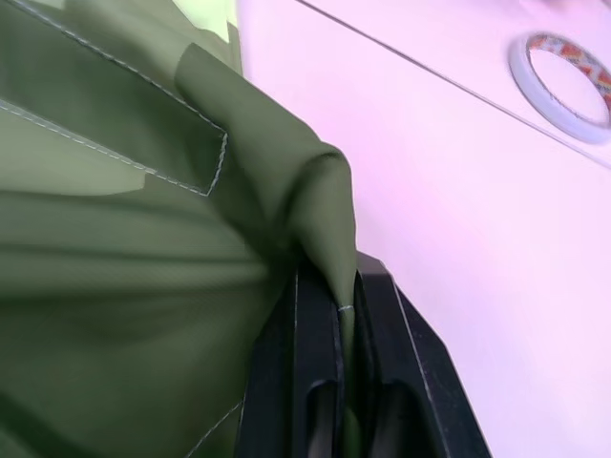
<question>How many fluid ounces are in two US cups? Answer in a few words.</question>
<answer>16 fluid ounces</answer>
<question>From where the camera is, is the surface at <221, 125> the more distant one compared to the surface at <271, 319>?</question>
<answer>Yes.</answer>
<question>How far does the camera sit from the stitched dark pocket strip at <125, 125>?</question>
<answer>~3.7 inches.</answer>
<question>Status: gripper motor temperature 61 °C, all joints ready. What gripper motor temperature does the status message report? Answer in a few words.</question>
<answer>61 °C</answer>
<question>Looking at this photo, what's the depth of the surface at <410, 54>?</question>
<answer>~8.3 inches.</answer>
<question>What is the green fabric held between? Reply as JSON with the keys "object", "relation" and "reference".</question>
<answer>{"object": "green fabric", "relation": "between", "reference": "black gripper fingers"}</answer>
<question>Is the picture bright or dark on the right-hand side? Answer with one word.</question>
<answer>Bright</answer>
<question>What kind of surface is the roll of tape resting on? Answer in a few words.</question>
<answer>A pale, pinkish-white tabletop</answer>
